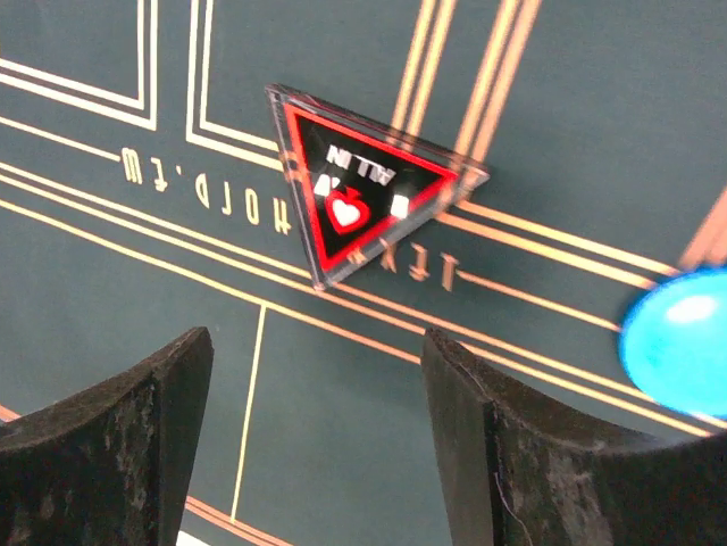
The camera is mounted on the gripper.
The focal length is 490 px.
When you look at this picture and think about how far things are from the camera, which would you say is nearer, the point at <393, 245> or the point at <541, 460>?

point at <541, 460>

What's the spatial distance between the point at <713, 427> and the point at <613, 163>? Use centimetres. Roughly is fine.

10

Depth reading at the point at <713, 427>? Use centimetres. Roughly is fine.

17

